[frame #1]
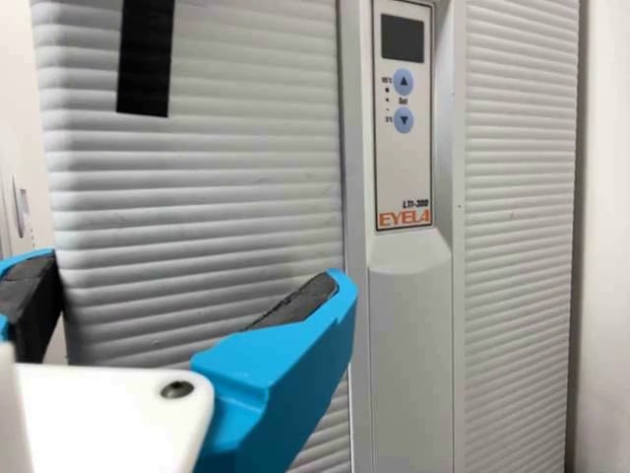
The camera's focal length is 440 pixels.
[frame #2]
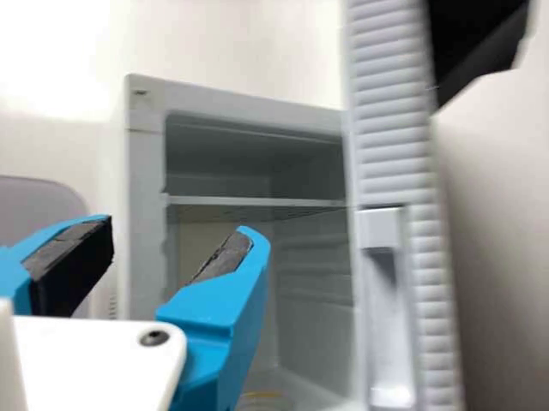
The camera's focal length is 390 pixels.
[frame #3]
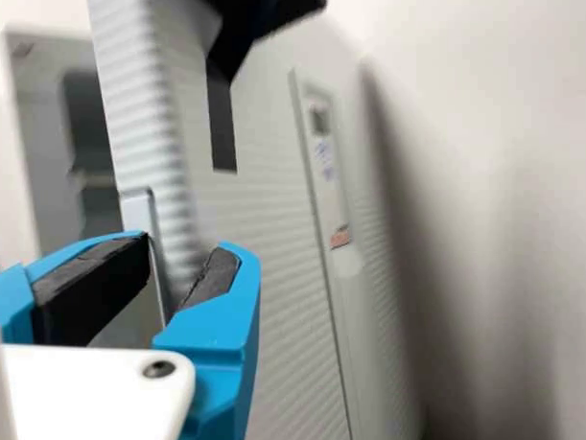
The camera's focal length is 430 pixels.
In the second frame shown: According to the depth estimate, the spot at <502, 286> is 0.390 m from the camera.
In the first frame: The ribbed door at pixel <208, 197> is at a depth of 0.151 m.
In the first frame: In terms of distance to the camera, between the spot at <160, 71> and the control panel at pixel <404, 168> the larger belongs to the control panel at pixel <404, 168>.
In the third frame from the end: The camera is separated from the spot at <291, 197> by 0.166 m.
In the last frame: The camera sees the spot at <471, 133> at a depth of 0.388 m.
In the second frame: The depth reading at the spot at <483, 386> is 0.372 m.
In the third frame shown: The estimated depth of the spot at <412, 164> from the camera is 0.398 m.
